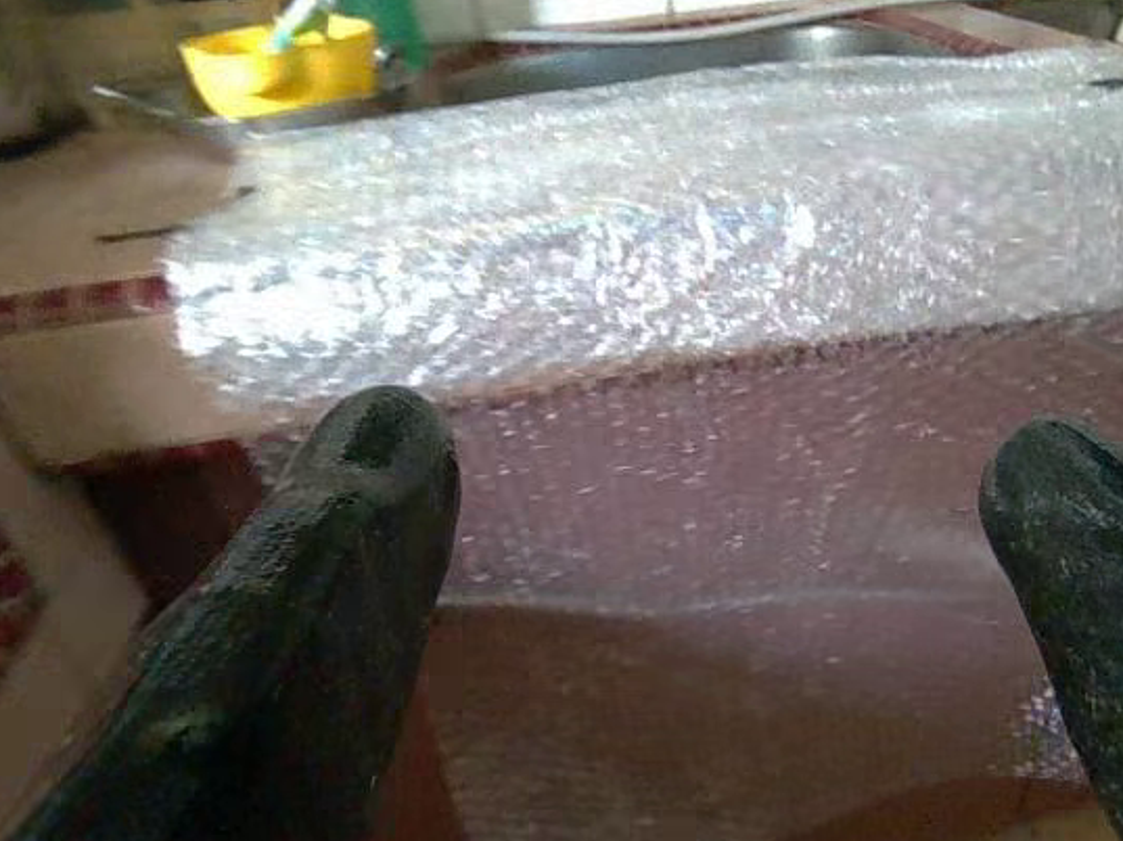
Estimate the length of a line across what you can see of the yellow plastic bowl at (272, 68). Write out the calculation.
Actual span ≈ 10.2 cm
Edges: (191, 80), (373, 54)
Apparent span = √((373 − 191)² + (80 − 54)²) = 184 px
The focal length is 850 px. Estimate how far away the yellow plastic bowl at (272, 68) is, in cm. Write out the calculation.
Depth = focal length × actual span / apparent span = 850 × 10.2 / 184 = 47.1 cm
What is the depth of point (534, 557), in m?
0.45
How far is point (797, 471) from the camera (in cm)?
43.0
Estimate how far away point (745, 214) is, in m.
0.35
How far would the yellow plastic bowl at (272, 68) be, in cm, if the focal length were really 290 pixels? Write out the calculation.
Depth = focal length × actual span / apparent span = 290 × 10.2 / 184 = 16.1 cm
